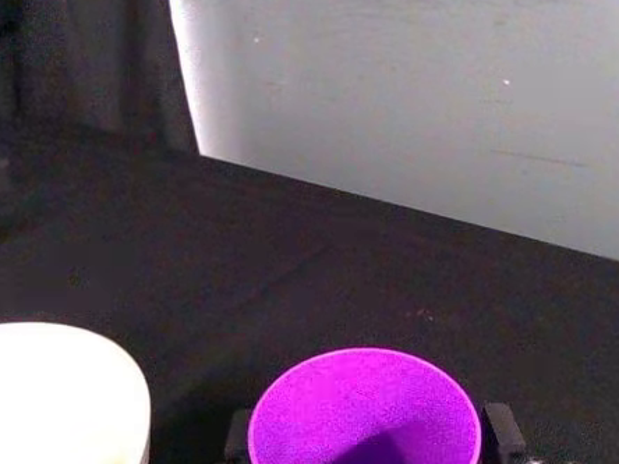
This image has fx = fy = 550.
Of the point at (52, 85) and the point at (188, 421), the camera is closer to the point at (188, 421).
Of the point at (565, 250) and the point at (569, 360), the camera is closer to the point at (569, 360).
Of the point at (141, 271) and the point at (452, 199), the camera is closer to the point at (141, 271).
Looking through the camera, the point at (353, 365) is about 16.0 centimeters away.
